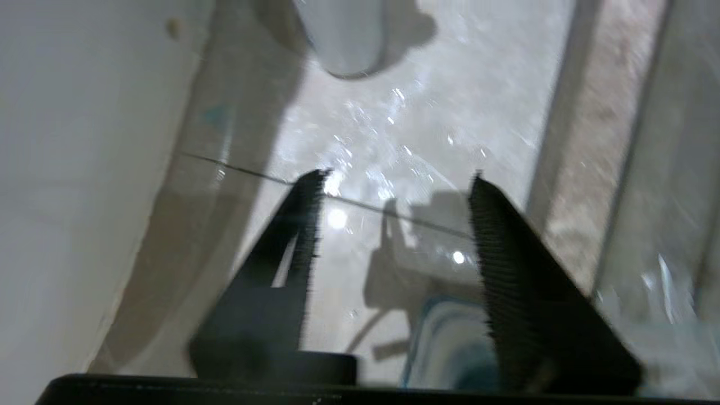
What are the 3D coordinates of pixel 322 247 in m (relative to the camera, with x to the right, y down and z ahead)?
(-0.034, 0.037, 0.312)

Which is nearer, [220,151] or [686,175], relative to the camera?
[686,175]

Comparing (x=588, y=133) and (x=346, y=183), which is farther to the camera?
(x=346, y=183)

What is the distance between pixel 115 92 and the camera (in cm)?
24.9

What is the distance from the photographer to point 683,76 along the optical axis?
0.241m

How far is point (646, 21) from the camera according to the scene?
0.241 metres

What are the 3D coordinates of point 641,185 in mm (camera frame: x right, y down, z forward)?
(190, -12, 244)

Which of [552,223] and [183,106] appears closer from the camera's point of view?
[552,223]

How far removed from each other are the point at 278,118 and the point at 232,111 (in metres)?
0.042

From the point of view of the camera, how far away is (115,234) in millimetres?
289

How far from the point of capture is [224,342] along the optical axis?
7.0cm

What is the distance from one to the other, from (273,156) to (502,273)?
25.8 centimetres

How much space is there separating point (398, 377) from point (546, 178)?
0.200 meters

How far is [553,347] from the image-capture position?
70 millimetres

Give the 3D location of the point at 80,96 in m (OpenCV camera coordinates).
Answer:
(-0.175, -0.067, 0.224)

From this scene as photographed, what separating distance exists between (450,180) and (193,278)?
239 mm

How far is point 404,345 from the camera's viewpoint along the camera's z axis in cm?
30.6

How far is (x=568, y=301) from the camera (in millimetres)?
81

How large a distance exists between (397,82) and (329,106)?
6.3cm

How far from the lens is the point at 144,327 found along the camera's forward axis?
0.318 metres

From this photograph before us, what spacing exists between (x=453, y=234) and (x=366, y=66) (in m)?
0.159
